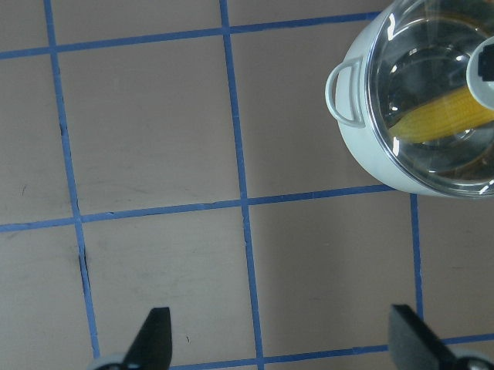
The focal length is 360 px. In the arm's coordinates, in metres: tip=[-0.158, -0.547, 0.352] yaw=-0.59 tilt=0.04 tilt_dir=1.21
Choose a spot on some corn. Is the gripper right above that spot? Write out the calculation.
Corn: at (455, 112)
Spot straight below the gripper: (259, 209)
Gap right in the image ≈ 0.222 m
Gap up in the image ≈ 0.122 m
Image right, in the arm's axes = (cos(yaw), sin(yaw)) = (cos(-0.59), sin(-0.59)) = (0.831, -0.556)
Image up, in the arm's axes = (-sin(yaw), cos(yaw)) = (0.556, 0.831)
Move = gap right × image right + gap up × image up = 0.222 × (0.831, -0.556) + 0.122 × (0.556, 0.831) = (0.252, -0.022) m
Goal = tip + move = (-0.158, -0.547) + (0.252, -0.022) = (0.094, -0.569) m
Distance to move = √(0.252² + (-0.022)²) = 0.253 m
Lined up (within 0.02 m)? 0.253 ≥ 0.02, so no
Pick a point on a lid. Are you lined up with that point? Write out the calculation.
Lid: at (431, 111)
Spot straight below the gripper: (259, 209)
Gap right in the image ≈ 0.197 m
Gap up in the image ≈ 0.125 m
Image right, in the arm's axes = (cos(yaw), sin(yaw)) = (cos(-0.59), sin(-0.59)) = (0.831, -0.556)
Image up, in the arm's axes = (-sin(yaw), cos(yaw)) = (0.556, 0.831)
Move = gap right × image right + gap up × image up = 0.197 × (0.831, -0.556) + 0.125 × (0.556, 0.831) = (0.233, -0.006) m
Goal = tip + move = (-0.158, -0.547) + (0.233, -0.006) = (0.075, -0.553) m
Distance to move = √(0.233² + (-0.006)²) = 0.233 m
Lined up (within 0.02 m)? 0.233 ≥ 0.02, so no
